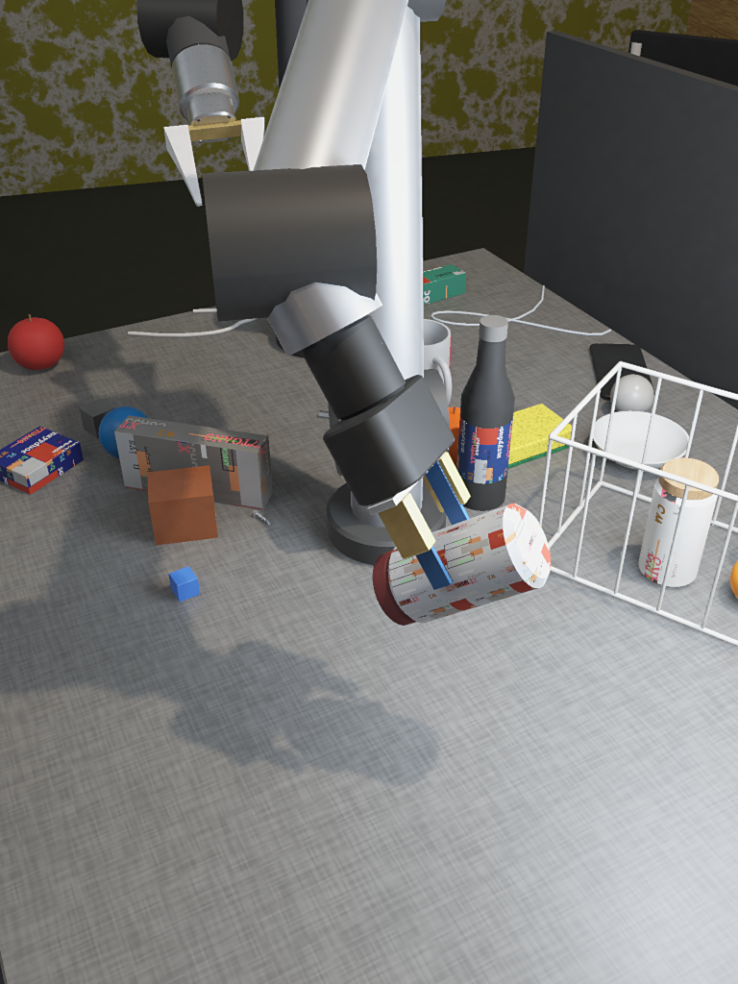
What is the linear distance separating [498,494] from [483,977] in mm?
560

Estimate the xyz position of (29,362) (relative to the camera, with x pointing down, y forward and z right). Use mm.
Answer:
(-185, 1380, -486)

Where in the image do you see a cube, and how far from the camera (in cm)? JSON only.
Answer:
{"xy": [94, 415], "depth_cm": 125.0}

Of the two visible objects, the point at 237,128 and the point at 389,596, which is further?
the point at 237,128

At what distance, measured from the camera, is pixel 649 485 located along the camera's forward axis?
117.6cm

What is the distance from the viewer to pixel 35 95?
3.884 meters

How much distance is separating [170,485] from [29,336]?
44.1 cm

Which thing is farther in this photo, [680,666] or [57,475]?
[57,475]

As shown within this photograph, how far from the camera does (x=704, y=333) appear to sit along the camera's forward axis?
4.847 ft

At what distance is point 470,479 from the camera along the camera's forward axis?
1.115 metres

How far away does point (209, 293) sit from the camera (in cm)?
328.8

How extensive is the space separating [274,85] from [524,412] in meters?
3.333

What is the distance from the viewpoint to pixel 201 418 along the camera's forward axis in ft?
4.282

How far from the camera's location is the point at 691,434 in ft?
3.508

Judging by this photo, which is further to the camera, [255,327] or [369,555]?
[255,327]

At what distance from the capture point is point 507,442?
109.4cm

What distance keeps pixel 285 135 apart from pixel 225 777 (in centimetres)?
52.7

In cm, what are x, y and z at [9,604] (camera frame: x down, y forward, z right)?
(11.8, 101.2, -37.7)
